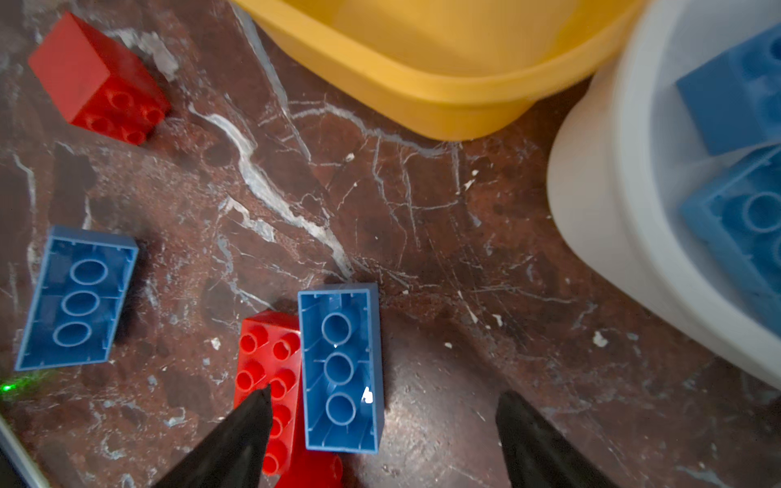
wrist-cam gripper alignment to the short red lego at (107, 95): Left: 12.6 cm, then up: 8.9 cm.
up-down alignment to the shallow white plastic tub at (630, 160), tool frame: Up: 7.7 cm.
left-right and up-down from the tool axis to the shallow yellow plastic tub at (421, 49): Right: 2.1 cm, then up: 10.6 cm.
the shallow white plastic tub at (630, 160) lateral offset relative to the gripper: Right: 5.2 cm.
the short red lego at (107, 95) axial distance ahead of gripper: 8.5 cm.
